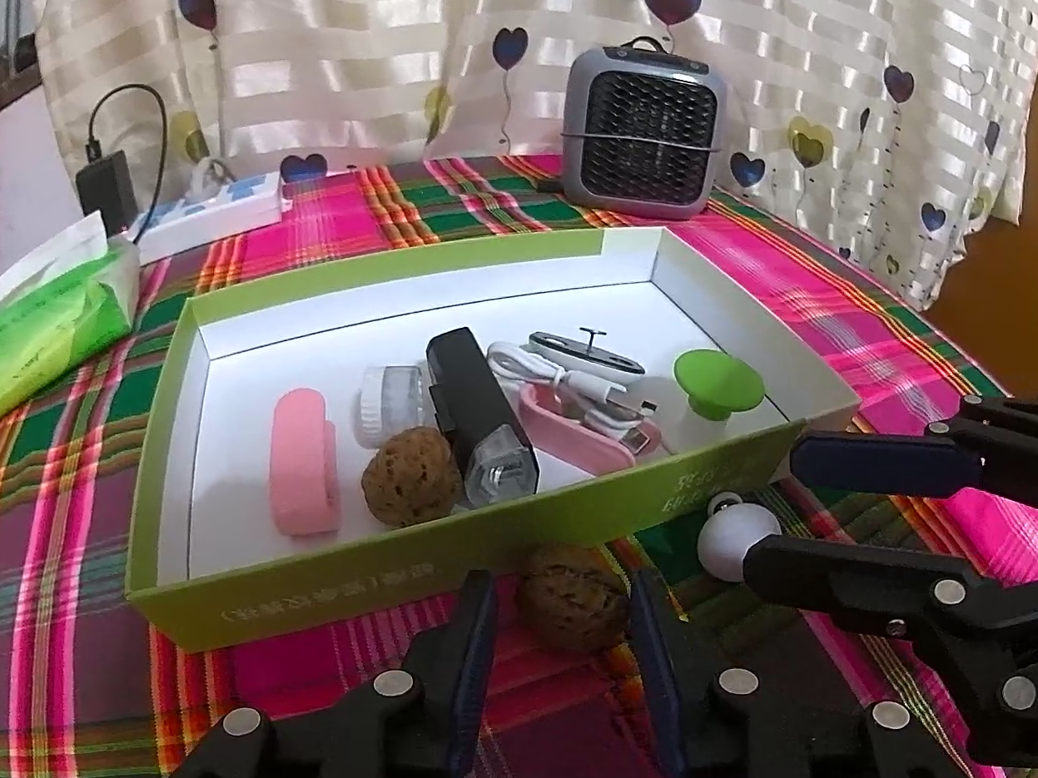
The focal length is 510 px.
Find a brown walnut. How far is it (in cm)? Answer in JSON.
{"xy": [573, 615], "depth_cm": 11.8}
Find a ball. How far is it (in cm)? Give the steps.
Pixel: (732, 542)
Opposite edges: (704, 568), (756, 503)
Span in pixels = √((756 - 704)² + (568 - 503)²) = 83 px
Actual span ≈ 2.4 cm
Distance = focal length · actual span / span in pixels = 510 · 2.4 / 83 = 14.7 cm
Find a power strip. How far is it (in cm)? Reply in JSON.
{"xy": [217, 218], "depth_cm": 28.9}
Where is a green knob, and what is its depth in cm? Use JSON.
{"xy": [717, 383], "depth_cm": 17.1}
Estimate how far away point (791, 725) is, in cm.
6.4
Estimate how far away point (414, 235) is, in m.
0.31
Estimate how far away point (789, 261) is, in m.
0.35
